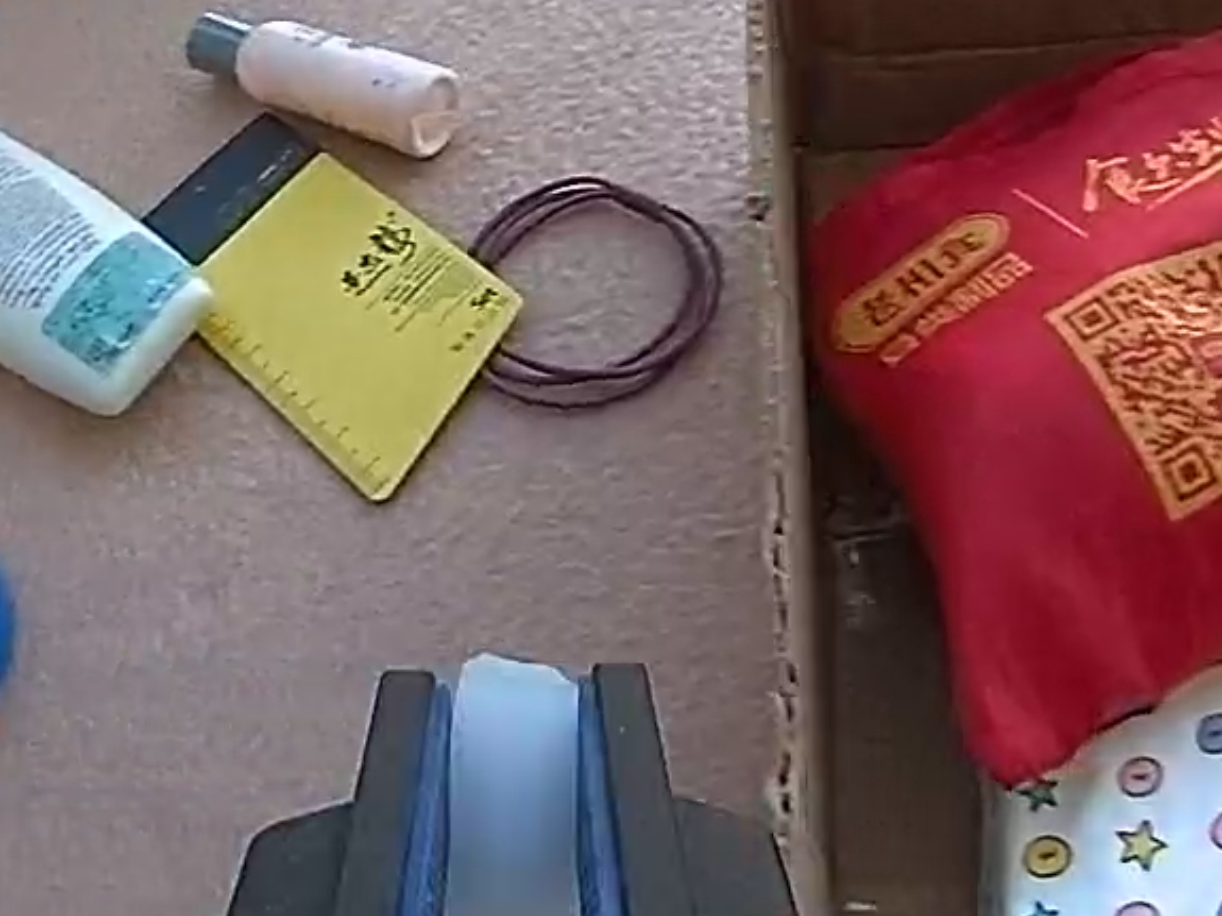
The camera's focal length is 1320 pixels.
### If you read the photo like a line of English text, does the yellow card at pixel [366, 321] come after or before the middle?
before

### Someone sees this photo reflected in a mirror. Which half, right or left, should they look at to find the part of the red bag at pixel [1131, 364]?
left

### If I push the red bag at pixel [1131, 364] from its right side, will it move away from the centre or toward the centre of the photo?
toward the centre

### If the camera turned toward the yellow card at pixel [366, 321] and badly overshot, from which edge of the view would the yellow card at pixel [366, 321] leave, left or right?
right

### Does hugging the left side of the frame give more or less clearance from the small beige bottle at pixel [324, 77] than hugging the right side?
less

